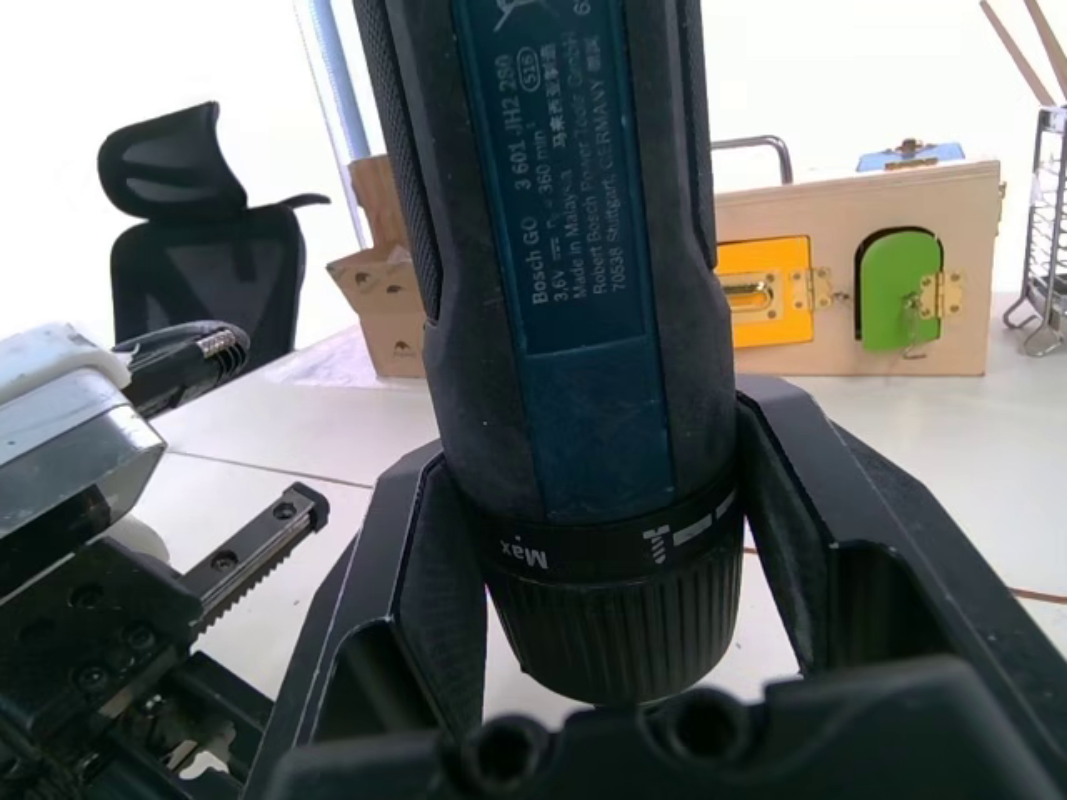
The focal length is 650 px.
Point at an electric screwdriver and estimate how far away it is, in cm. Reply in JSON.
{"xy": [546, 120], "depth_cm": 6.0}
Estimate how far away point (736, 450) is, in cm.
8.0
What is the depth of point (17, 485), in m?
0.10
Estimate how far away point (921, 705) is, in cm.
4.4
